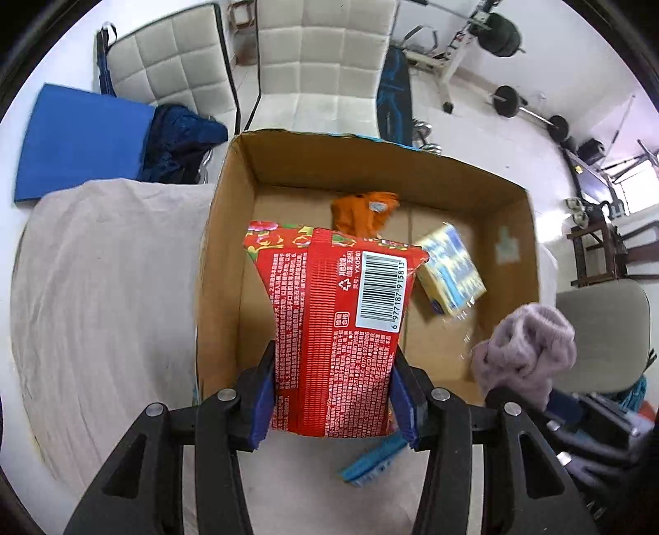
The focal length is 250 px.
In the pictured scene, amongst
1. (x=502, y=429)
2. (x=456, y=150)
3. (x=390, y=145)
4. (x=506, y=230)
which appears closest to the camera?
(x=502, y=429)

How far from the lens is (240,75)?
45.09 inches

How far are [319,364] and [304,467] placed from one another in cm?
27.8

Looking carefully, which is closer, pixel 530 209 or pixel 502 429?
pixel 502 429

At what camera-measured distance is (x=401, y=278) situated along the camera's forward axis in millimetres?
95

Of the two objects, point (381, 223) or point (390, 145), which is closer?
point (390, 145)

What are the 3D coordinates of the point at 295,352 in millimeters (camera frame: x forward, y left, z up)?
(92, 13, -27)

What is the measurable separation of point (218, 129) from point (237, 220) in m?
0.594

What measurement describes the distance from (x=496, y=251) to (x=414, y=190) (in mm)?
141

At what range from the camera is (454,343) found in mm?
302

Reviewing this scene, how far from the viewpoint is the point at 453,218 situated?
320 millimetres

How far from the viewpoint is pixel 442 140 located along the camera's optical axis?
47.87 inches

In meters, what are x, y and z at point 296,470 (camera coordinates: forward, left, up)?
(0.264, 0.046, -0.253)

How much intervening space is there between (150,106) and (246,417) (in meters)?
0.873

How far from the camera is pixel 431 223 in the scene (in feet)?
1.036

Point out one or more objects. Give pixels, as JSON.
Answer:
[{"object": "blue mat", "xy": [78, 140]}]

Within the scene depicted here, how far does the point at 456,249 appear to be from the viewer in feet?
0.862

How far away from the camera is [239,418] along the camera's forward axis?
67mm
